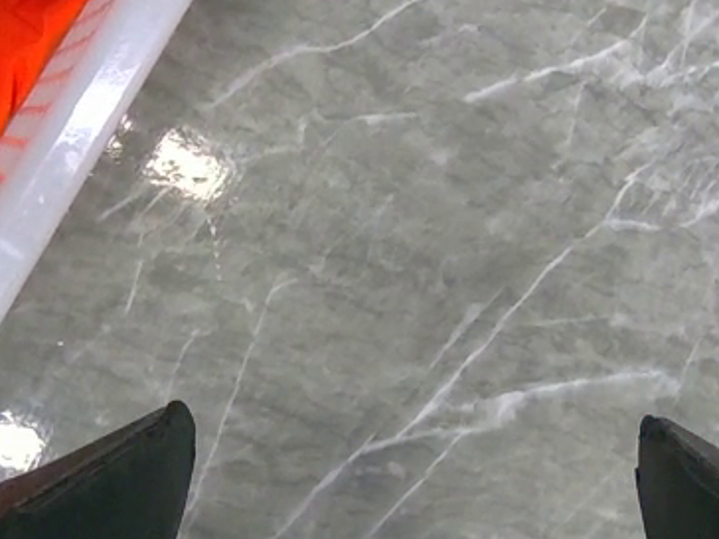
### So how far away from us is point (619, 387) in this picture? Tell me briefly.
Point (619, 387) sits about 34.3 centimetres away.

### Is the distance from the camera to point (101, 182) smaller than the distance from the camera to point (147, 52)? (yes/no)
no

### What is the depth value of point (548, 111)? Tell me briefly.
Roughly 33.1 centimetres from the viewpoint.

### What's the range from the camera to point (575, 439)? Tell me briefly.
That's 33.8 centimetres.

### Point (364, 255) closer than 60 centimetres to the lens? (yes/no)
yes

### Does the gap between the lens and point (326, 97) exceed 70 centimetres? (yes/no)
no

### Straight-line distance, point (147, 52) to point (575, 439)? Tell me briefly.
~24.4 centimetres

